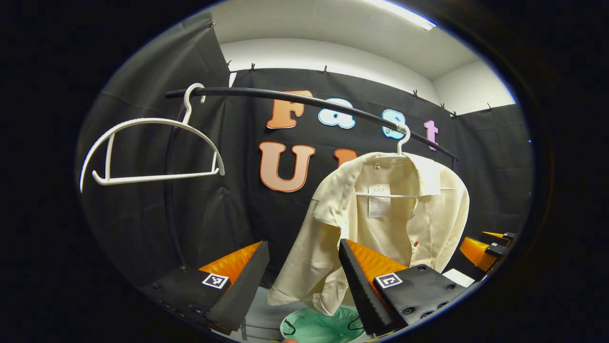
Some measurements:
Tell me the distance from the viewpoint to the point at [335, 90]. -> 91.1 cm
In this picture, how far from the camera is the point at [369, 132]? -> 86.2 cm
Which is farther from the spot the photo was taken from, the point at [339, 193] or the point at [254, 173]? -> The point at [254, 173]
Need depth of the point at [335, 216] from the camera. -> 30.6 cm
